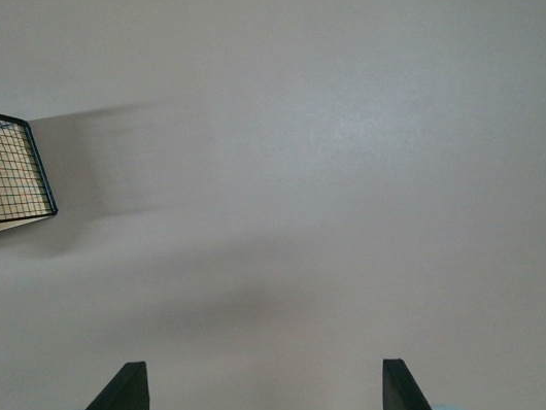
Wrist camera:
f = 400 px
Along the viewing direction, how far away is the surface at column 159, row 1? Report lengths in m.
approximately 0.640 metres
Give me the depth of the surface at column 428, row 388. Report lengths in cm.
approximately 65.7 centimetres
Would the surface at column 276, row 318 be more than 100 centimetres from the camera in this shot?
no
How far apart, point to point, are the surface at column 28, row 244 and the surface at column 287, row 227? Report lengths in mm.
approximately 439 millimetres
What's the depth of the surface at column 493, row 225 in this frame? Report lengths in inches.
approximately 24.8 inches
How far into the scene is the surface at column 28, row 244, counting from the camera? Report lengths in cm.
approximately 68.5 centimetres
